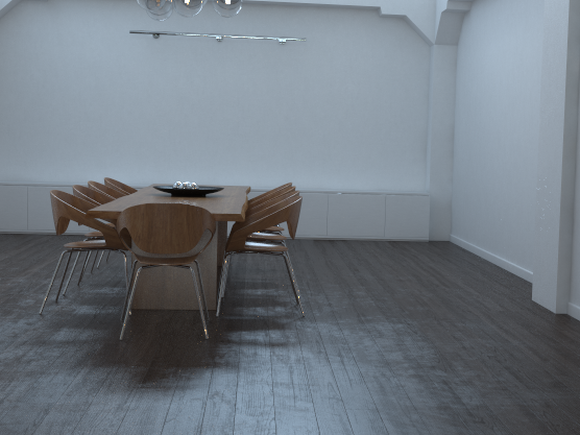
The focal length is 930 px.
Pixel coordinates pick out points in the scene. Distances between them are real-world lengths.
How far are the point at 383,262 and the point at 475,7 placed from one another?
3.44m

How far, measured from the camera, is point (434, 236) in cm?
1199

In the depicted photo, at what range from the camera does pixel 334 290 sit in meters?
7.71

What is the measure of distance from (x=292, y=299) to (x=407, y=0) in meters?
5.86

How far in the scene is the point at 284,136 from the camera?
1212cm

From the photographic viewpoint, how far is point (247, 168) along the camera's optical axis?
12.1m

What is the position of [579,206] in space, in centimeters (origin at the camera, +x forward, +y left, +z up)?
(662, -211, 8)

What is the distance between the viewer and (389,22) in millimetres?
12044

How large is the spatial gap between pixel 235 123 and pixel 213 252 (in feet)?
18.4

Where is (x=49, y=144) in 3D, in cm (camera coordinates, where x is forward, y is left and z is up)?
(1202, 304, 93)

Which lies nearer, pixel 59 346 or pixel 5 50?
pixel 59 346

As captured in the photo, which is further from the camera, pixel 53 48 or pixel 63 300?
pixel 53 48

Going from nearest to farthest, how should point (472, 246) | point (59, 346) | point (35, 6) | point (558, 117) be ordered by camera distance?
point (59, 346), point (558, 117), point (472, 246), point (35, 6)

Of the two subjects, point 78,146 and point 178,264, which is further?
point 78,146

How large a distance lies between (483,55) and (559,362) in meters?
5.85

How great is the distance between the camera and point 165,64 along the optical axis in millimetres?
11986

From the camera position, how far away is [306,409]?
4254 millimetres

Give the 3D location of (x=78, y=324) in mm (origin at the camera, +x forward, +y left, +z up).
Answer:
(6106, 1356, -692)

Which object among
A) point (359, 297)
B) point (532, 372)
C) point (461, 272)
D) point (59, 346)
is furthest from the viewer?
point (461, 272)

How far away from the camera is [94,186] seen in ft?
27.2

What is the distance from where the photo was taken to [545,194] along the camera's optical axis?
23.4 ft

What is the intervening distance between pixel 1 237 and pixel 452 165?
221 inches

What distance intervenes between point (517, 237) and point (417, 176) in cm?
346
